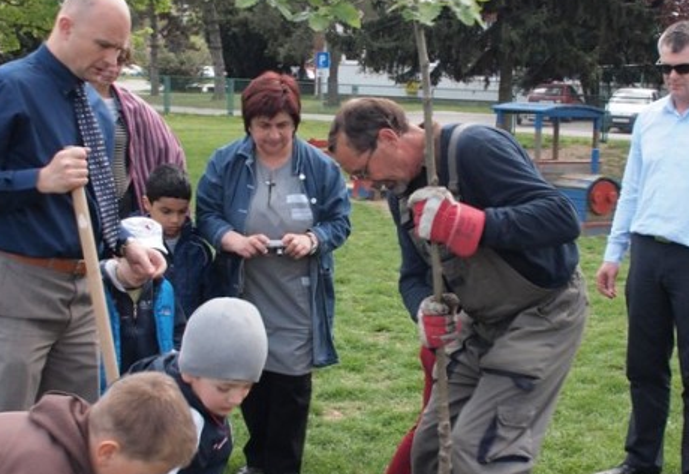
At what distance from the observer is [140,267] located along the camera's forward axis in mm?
3725

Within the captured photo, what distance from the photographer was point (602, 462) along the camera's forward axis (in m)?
5.09

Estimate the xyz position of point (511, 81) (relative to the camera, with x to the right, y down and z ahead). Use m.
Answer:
(3.81, -3.54, 23.43)

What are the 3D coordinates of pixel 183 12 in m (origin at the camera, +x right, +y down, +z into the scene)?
(-7.22, -10.08, 47.38)

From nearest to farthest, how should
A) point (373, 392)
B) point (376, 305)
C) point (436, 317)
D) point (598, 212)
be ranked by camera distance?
point (436, 317), point (373, 392), point (376, 305), point (598, 212)

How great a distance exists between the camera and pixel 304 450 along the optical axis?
5.29 metres

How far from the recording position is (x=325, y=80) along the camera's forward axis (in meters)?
43.7

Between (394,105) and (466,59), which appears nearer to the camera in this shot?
(394,105)

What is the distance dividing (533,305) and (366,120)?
0.85m

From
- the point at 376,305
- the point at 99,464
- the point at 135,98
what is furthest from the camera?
the point at 376,305

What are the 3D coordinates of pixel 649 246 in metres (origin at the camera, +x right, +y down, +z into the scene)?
(1.37, 0.04, 4.56)

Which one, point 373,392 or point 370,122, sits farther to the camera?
point 373,392

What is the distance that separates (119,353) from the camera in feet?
13.4

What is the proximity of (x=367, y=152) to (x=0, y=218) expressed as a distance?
127 cm

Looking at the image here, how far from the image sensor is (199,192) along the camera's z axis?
180 inches

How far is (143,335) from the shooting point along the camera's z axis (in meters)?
4.10

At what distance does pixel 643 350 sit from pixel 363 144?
213 cm

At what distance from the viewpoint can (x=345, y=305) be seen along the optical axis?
8.43 metres

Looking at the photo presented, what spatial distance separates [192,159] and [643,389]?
15201mm

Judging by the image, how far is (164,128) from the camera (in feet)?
15.7

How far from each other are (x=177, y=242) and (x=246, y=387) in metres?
1.70

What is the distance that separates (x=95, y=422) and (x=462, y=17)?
1.41 metres

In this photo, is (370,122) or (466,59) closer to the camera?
(370,122)
